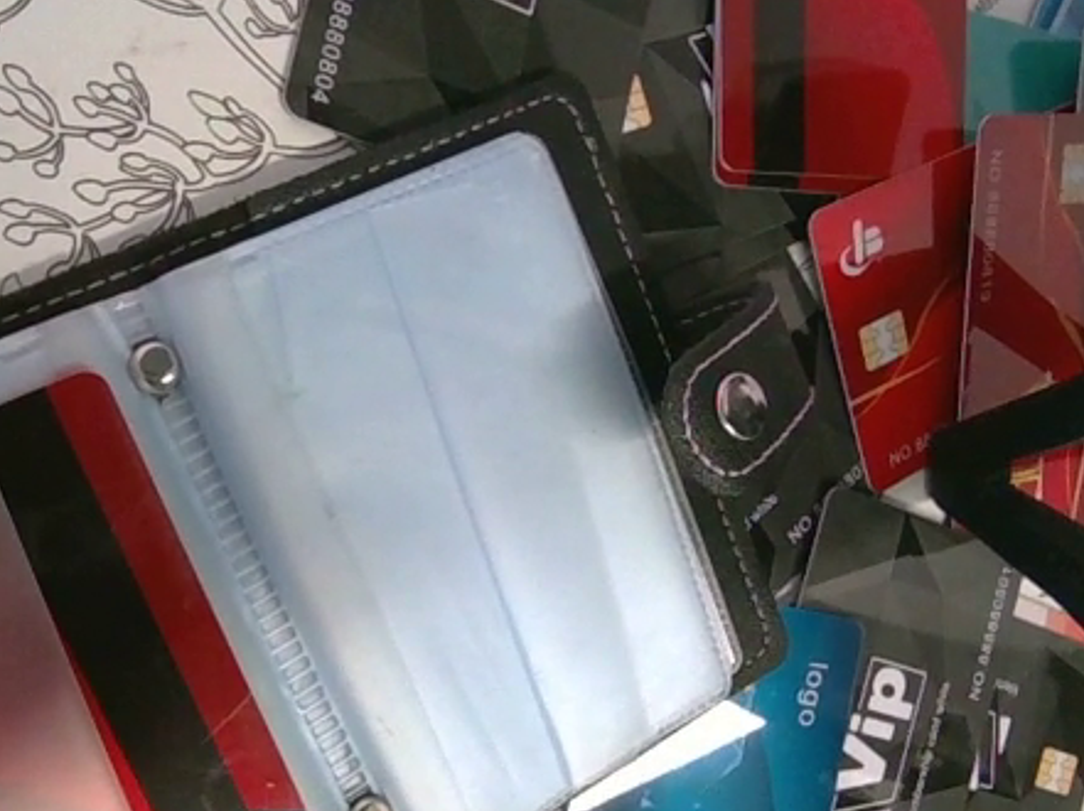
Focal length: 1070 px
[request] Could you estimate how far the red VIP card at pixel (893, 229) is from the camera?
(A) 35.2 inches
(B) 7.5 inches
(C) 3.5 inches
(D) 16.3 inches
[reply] (B)
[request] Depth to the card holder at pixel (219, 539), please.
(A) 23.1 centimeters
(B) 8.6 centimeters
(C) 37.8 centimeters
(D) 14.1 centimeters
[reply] (D)
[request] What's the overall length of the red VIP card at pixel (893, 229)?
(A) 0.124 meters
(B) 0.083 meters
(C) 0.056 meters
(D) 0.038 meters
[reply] (C)
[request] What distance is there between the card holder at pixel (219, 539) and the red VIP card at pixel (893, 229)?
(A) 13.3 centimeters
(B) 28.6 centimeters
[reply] (A)
